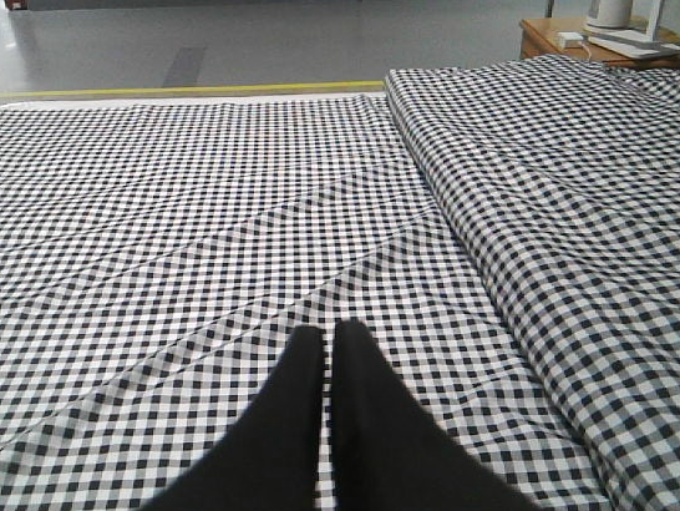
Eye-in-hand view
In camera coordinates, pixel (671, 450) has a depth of 53cm.
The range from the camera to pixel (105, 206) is 104cm.
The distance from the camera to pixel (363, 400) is 9cm.
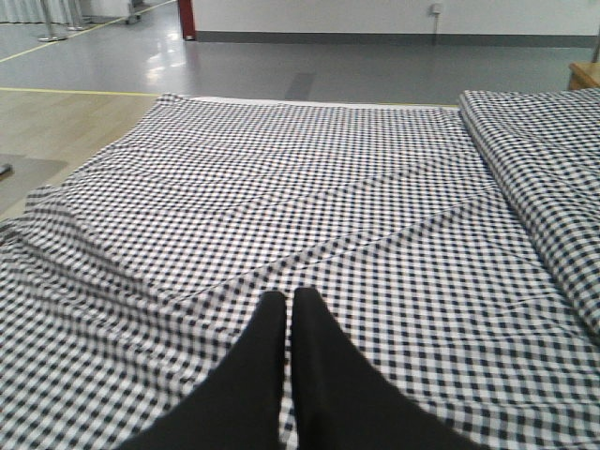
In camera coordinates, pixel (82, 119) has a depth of 302cm.
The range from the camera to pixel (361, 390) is 7cm.
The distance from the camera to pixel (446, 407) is 57cm.
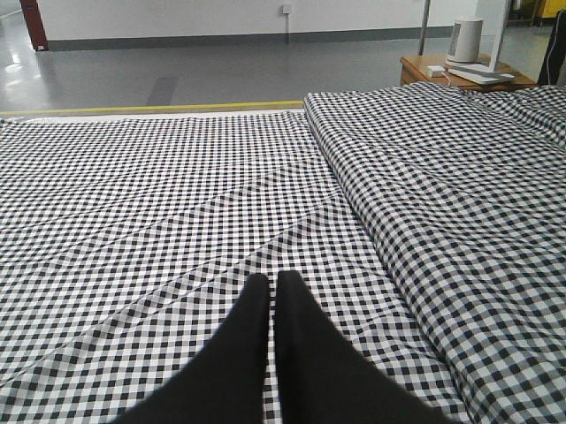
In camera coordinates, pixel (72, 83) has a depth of 367cm.
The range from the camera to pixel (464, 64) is 186cm.
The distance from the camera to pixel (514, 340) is 53cm.
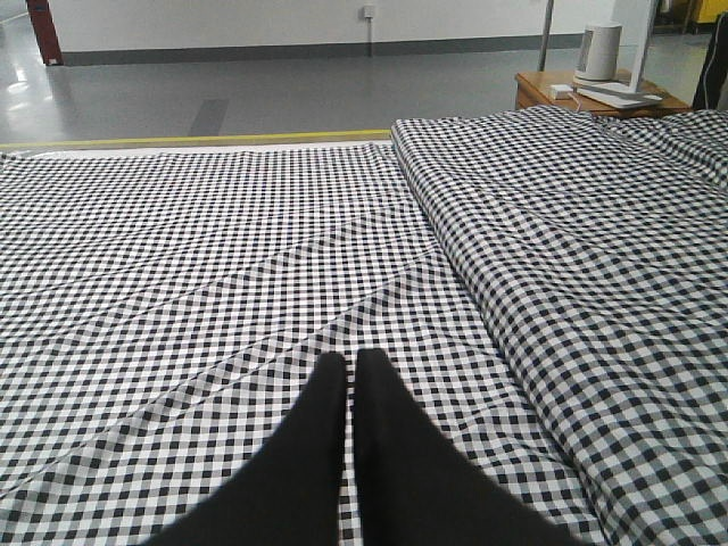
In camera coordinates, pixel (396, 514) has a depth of 6cm.
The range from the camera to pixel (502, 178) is 110cm.
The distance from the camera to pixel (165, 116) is 347cm.
